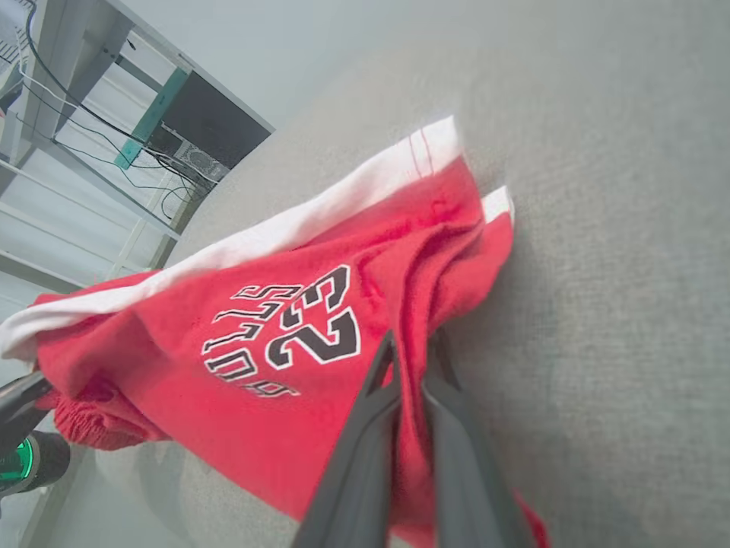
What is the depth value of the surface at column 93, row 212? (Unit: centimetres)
Looks like 184 cm.

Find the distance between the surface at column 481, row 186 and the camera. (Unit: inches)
Roughly 6 in.

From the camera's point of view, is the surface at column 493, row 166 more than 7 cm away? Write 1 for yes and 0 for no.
1

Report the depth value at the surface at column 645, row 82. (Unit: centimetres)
Its depth is about 12 cm.

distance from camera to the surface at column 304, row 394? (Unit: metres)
0.14 m, roughly.

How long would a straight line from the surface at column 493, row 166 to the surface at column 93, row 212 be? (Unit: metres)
Straight line: 2.13 m.

